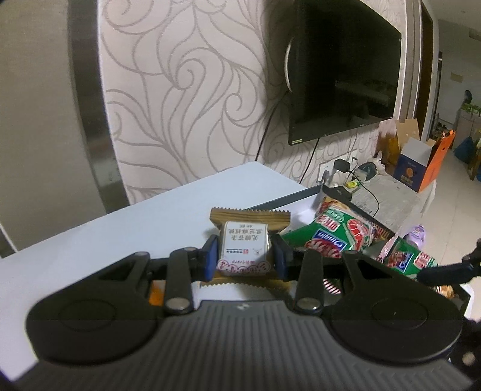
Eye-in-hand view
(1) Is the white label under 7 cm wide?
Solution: yes
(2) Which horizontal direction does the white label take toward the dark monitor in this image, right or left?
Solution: right
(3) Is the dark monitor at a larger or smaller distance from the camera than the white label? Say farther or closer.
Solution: farther
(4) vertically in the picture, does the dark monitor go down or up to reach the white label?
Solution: down
